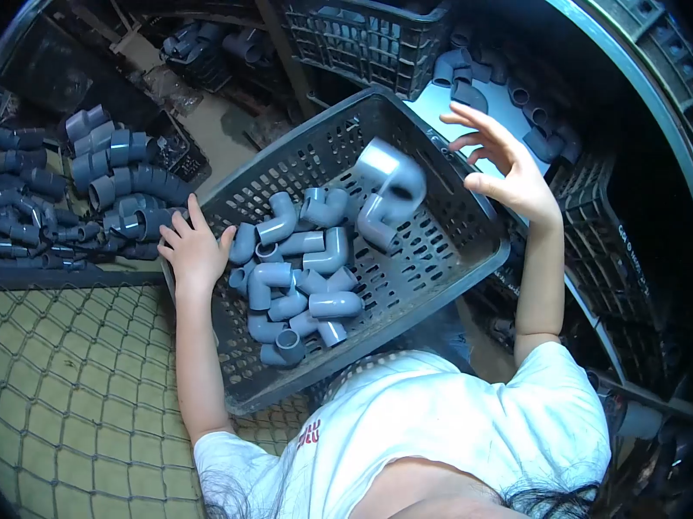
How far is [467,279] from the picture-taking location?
0.286 m

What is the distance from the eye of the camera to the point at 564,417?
136 millimetres

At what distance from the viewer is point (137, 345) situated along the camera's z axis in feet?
1.455

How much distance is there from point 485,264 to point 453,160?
0.139 meters

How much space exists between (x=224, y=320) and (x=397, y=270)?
0.328m

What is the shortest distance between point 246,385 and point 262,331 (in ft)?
0.371

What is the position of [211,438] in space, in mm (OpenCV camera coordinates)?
(-169, 223, 245)

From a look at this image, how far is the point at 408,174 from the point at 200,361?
0.337m

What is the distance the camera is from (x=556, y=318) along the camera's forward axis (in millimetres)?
280

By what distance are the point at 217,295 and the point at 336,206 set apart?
0.278 m

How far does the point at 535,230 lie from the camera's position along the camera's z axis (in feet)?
0.812

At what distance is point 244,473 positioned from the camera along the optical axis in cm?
20.3

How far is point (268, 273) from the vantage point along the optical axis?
431 millimetres

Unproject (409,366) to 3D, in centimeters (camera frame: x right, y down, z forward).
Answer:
(10.0, 16.9, 38.9)

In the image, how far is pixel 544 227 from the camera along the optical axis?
23.1cm

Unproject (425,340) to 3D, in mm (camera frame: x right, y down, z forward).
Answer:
(145, 149, 462)

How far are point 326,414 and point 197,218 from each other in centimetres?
33.0

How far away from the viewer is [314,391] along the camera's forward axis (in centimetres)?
48.5
